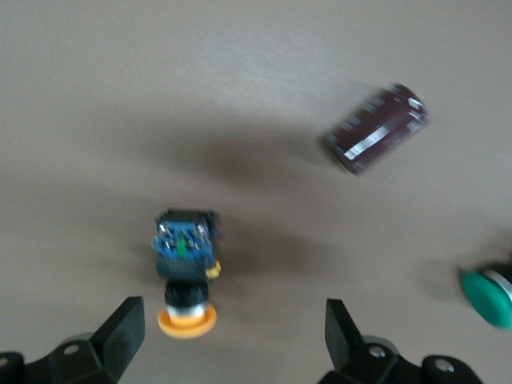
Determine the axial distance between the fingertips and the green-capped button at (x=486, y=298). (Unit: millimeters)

36

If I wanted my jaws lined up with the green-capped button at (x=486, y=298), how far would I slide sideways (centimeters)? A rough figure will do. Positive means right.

+16

